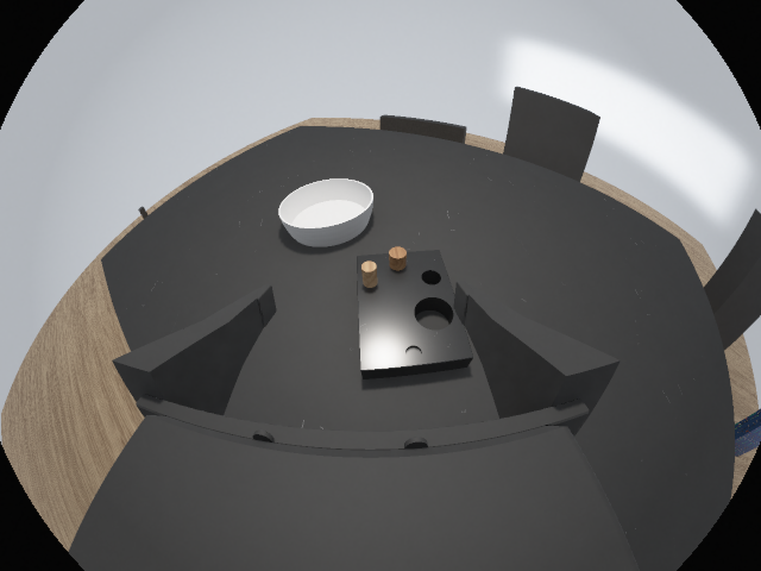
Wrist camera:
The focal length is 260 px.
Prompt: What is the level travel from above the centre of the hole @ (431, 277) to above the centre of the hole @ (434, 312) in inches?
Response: 1.9 inches.

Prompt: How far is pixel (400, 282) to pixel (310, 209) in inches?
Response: 9.6 inches.

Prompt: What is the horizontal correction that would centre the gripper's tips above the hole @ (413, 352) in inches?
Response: 1.5 inches.

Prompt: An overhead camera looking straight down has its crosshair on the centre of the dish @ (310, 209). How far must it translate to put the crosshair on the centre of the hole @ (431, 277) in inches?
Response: 8.2 inches.

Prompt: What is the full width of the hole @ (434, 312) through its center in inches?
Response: 1.6 inches.

